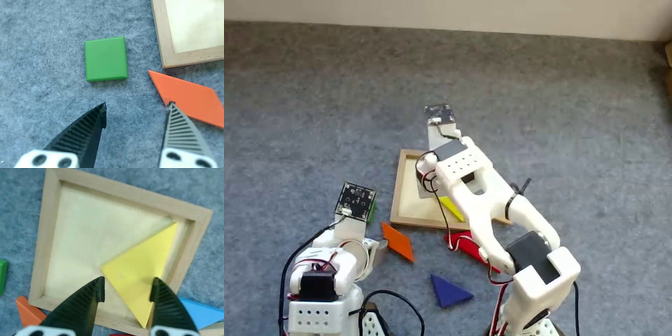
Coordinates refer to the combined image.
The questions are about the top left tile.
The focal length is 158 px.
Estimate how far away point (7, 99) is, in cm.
14.8
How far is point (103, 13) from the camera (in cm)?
14.3
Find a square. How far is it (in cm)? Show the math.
Pixel: (106, 58)
Endpoints: (103, 38), (107, 80)
Span in the image = √((107 − 103)² + (80 − 38)²) = 42 px
Actual span ≈ 3.5 cm
Distance from the camera = focal length × actual span ÷ span in the image = 158 × 3.5 ÷ 42 = 13.2 cm
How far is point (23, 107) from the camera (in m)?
0.145
